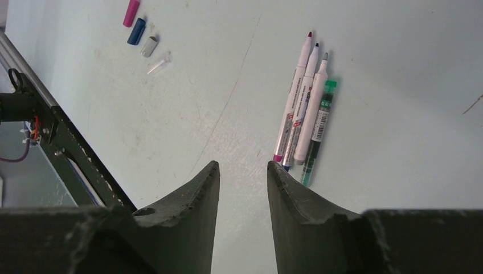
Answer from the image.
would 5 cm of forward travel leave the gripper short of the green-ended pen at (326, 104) yes
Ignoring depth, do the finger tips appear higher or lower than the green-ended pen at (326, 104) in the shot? lower
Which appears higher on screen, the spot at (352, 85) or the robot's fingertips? the spot at (352, 85)
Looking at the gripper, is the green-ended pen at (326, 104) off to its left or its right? right
